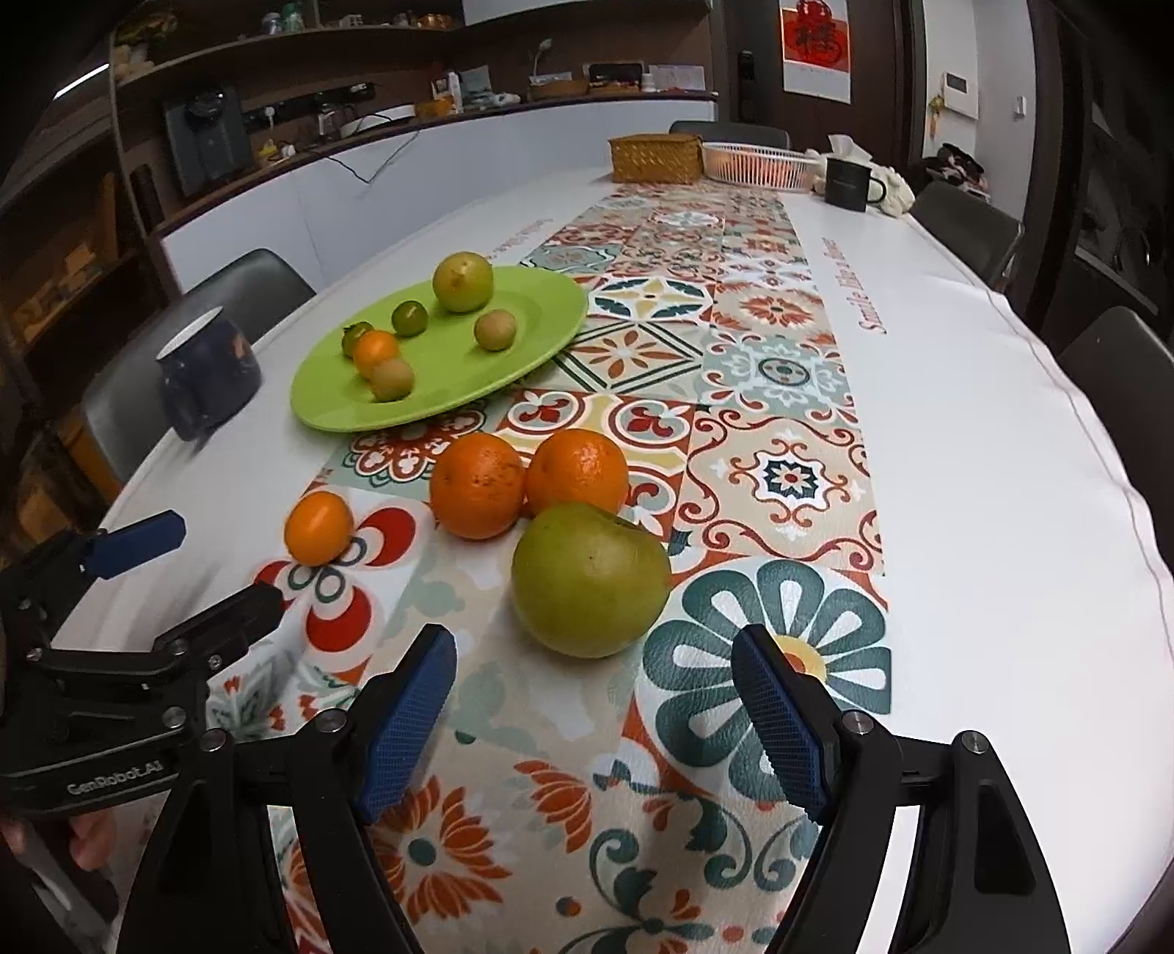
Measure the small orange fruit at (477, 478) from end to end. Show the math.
Actual span ≈ 4.2 cm
Edge pixels: (475, 539), (479, 432)
Span in pixels = √((479 - 475)² + (539 - 432)²) = 107 px
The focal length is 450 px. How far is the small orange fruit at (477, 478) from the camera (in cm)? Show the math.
Depth = focal length × actual span / span in pixels = 450 × 4.2 / 107 = 17.7 cm
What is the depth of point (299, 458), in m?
0.241
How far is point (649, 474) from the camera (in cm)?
20.3
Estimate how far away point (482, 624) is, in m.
0.161
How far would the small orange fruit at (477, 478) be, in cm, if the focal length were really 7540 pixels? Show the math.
Depth = focal length × actual span / span in pixels = 7540 × 4.2 / 107 = 296.0 cm
